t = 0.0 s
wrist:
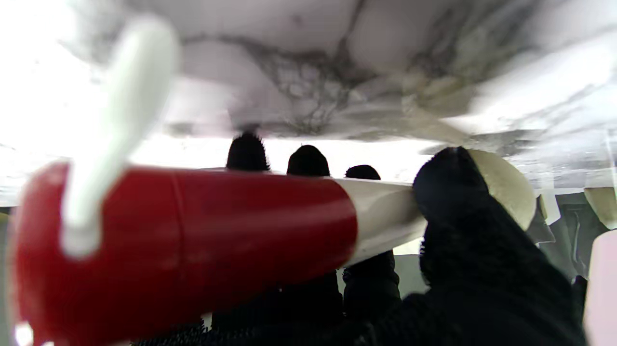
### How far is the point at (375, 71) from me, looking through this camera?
From where the picture was taken, the point at (375, 71) is about 7.0 cm away.

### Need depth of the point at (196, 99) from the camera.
The photo places the point at (196, 99) at a depth of 8.0 cm.

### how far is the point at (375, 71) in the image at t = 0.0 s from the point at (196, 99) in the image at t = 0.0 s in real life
A straight line from the point at (196, 99) in the image at t = 0.0 s to the point at (375, 71) in the image at t = 0.0 s would be 5.3 cm long.

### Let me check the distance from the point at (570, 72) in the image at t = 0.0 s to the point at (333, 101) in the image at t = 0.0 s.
Between the point at (570, 72) in the image at t = 0.0 s and the point at (333, 101) in the image at t = 0.0 s, the distance is 6.9 cm.

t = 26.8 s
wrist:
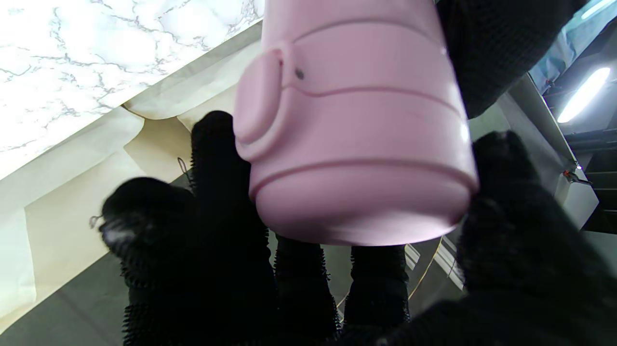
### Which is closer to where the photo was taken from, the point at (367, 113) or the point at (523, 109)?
Between the point at (367, 113) and the point at (523, 109), the lens is nearest to the point at (367, 113).

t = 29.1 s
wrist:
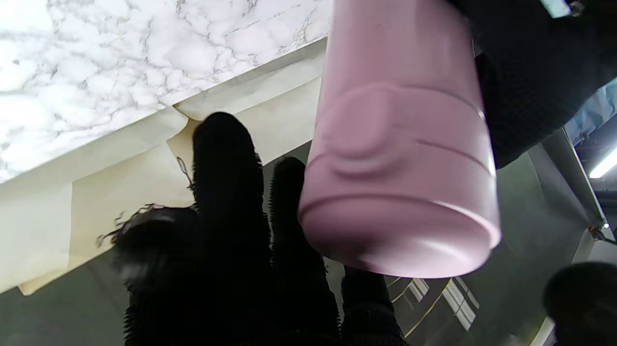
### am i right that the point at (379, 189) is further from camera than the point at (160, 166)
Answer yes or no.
no

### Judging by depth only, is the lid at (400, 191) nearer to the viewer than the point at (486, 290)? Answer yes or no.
yes

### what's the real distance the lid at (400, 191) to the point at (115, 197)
The 3D distance between the lid at (400, 191) and the point at (115, 197) comes to 59.1 cm.

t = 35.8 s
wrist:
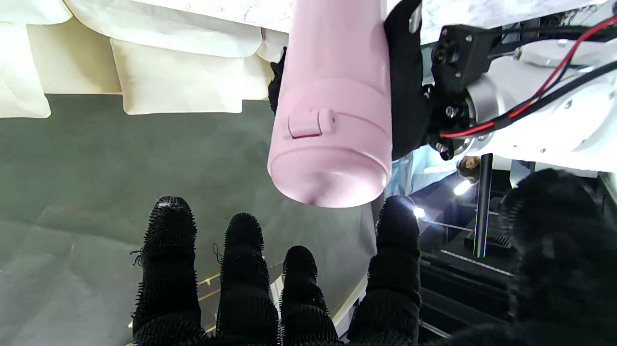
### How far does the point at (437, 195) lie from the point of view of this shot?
The camera depth at the point at (437, 195) is 400.7 cm.

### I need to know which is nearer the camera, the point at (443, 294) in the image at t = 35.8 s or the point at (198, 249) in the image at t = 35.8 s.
Measured from the camera, the closer of the point at (443, 294) in the image at t = 35.8 s and the point at (198, 249) in the image at t = 35.8 s is the point at (198, 249) in the image at t = 35.8 s.

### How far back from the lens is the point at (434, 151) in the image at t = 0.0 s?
The point at (434, 151) in the image at t = 0.0 s is at a depth of 16.8 cm.

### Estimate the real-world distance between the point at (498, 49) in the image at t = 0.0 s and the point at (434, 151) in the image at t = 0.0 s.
The estimated distance from the point at (434, 151) in the image at t = 0.0 s to the point at (498, 49) in the image at t = 0.0 s is 11.4 cm.

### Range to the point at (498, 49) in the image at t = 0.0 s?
Seen from the camera, the point at (498, 49) in the image at t = 0.0 s lies at a depth of 6.2 cm.

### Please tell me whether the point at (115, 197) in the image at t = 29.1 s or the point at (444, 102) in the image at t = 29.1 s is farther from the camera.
Given the point at (115, 197) in the image at t = 29.1 s and the point at (444, 102) in the image at t = 29.1 s, the farther one from the lens is the point at (115, 197) in the image at t = 29.1 s.

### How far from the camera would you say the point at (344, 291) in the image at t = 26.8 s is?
The point at (344, 291) in the image at t = 26.8 s has a depth from the camera of 65.8 cm.

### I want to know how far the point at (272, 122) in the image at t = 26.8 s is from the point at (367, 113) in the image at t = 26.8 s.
The actual distance between the point at (272, 122) in the image at t = 26.8 s and the point at (367, 113) in the image at t = 26.8 s is close to 2.5 cm.

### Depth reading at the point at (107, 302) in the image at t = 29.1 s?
Measured from the camera, the point at (107, 302) in the image at t = 29.1 s is 47.8 cm away.

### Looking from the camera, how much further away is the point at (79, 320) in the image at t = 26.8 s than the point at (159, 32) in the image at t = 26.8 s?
Along the optical axis, the point at (79, 320) in the image at t = 26.8 s is offset behind the point at (159, 32) in the image at t = 26.8 s by 11.9 cm.

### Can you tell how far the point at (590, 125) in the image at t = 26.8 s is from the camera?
From where the picture was taken, the point at (590, 125) in the image at t = 26.8 s is about 260.2 cm away.

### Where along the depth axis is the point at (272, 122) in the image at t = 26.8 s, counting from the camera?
Seen from the camera, the point at (272, 122) in the image at t = 26.8 s lies at a depth of 7.1 cm.

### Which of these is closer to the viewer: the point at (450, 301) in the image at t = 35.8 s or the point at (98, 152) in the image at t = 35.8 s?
Between the point at (450, 301) in the image at t = 35.8 s and the point at (98, 152) in the image at t = 35.8 s, the one more in the foreground is the point at (98, 152) in the image at t = 35.8 s.

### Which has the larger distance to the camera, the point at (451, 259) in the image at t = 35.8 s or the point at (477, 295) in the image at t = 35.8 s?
Of the point at (451, 259) in the image at t = 35.8 s and the point at (477, 295) in the image at t = 35.8 s, the more remote from the camera is the point at (451, 259) in the image at t = 35.8 s.

